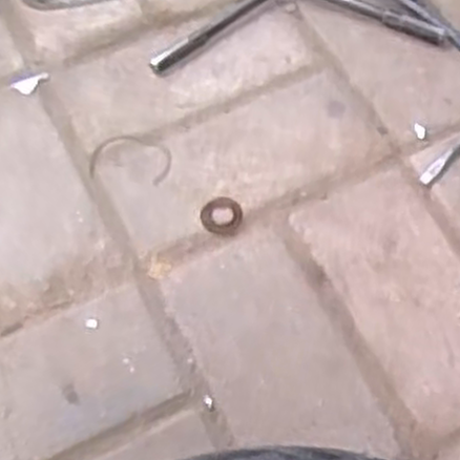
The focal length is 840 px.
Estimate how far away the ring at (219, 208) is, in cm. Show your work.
Edges: (199, 216), (243, 216)
Physical span ≈ 3.0 cm
Span in pixels = 243 − 199 = 44 px
Distance = focal length × physical span / span in pixels = 840 × 3.0 / 44 = 57.3 cm
